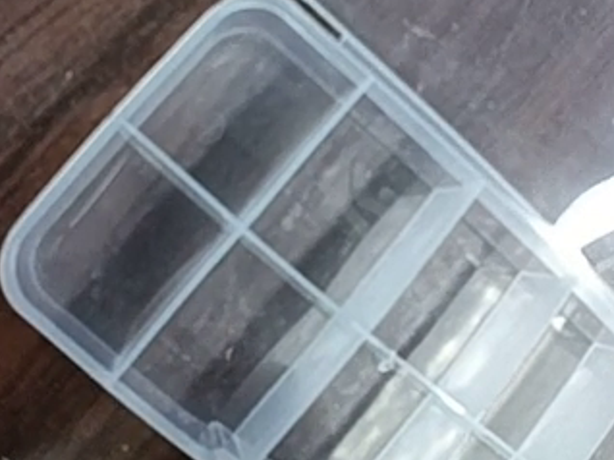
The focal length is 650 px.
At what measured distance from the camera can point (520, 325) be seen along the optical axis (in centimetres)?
11.9

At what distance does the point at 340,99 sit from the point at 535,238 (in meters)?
0.045

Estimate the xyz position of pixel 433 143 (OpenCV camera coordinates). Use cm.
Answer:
(2.2, -1.5, 11.1)

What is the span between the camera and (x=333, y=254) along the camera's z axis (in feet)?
0.375

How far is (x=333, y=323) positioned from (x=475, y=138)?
46 millimetres

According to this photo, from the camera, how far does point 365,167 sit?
0.374ft

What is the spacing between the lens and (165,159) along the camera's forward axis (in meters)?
0.111

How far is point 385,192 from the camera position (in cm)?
11.5

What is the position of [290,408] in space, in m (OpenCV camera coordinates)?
(-0.003, 0.030, 0.108)

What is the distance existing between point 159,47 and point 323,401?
6.9 centimetres

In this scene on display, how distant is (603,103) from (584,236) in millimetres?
30

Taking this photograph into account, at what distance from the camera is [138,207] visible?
11.0 cm

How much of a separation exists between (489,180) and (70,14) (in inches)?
3.29

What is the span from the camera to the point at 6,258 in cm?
10.6

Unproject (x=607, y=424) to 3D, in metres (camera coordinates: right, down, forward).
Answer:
(0.062, 0.042, 0.122)

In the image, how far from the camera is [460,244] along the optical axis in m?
0.117

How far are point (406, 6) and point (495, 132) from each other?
1.20 inches

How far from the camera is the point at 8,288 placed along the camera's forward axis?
0.346 ft
